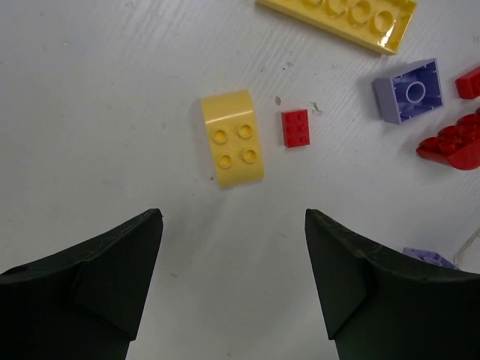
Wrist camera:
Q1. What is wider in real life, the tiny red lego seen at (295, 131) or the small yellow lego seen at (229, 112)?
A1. The small yellow lego.

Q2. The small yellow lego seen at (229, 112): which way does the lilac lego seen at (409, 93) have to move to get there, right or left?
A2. Left.

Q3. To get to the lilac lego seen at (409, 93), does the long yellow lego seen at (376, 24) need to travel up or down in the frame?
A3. Down.

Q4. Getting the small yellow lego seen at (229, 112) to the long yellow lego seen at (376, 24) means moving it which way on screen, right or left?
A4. Right.

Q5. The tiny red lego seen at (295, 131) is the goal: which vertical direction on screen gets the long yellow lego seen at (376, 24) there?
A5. Down.

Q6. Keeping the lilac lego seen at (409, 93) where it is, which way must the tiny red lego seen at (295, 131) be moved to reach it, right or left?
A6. Right.

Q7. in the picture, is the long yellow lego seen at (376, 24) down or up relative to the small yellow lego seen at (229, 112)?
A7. Up.

